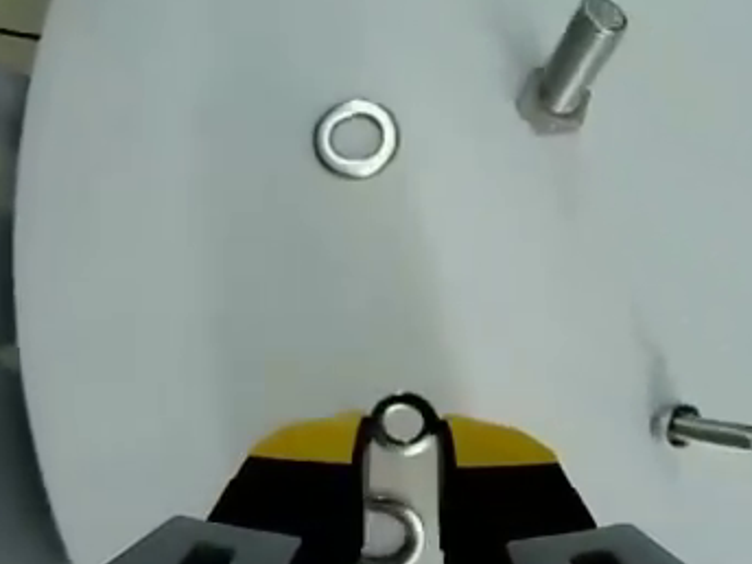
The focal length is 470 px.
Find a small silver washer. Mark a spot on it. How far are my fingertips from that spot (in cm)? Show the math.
Where the fingertips would meet: pixel (399, 430), depth ≈ 12.5 cm
Small silver washer: pixel (348, 165), depth ≈ 18.6 cm
Ahead = object depth - fingertip depth = 18.6 - 12.5 = 6.1 cm
Right of the fingertips ≈ -1.9 cm
Down from the fingertips ≈ -8.3 cm
Straight-line distance = sqrt(ahead^2 + right^2 + down^2) = sqrt(6.1^2 + (-1.9)^2 + (-8.3)^2) = 10.5 cm
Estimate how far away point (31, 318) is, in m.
0.169
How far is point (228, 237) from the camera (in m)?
0.180
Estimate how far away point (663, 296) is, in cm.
17.0
